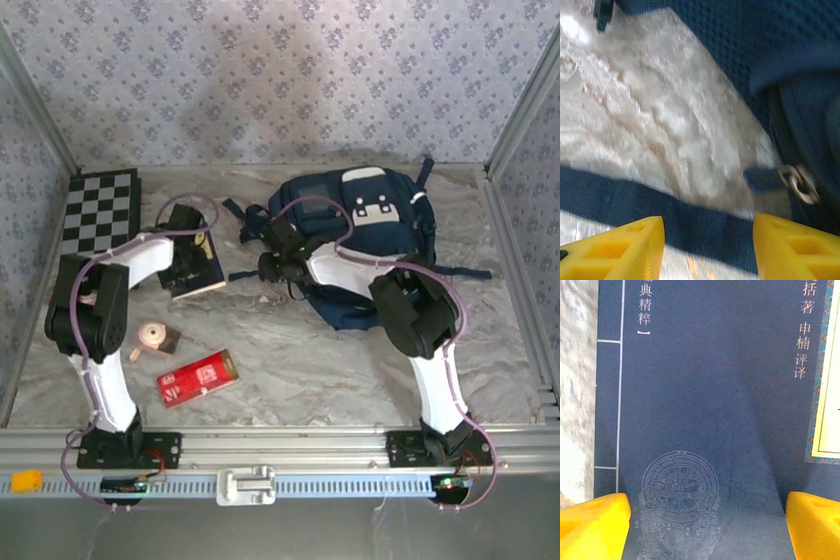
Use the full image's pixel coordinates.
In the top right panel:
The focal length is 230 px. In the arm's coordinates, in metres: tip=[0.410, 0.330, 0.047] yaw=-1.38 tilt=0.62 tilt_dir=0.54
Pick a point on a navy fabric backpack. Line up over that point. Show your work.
Navy fabric backpack: at (811, 58)
Spot straight below the gripper: (719, 215)
Offset right in the picture ~ 0.039 m
Offset up in the picture ~ 0.059 m
Picture right, in the arm's axes = (cos(yaw), sin(yaw)) = (cos(-1.38), sin(-1.38)) = (0.190, -0.982)
Picture up, in the arm's axes = (-sin(yaw), cos(yaw)) = (0.982, 0.190)
Move = offset right * picture right + offset up * picture up = 0.039 * (0.190, -0.982) + 0.059 * (0.982, 0.190) = (0.065, -0.027) m
New position = tip + move = (0.410, 0.330) + (0.065, -0.027) = (0.475, 0.303) m
Length of the move = sqrt(0.065**2 + (-0.027)**2) = 0.070 m
Lined up before moving (within 0.02 m)? 0.070 >= 0.02, so no
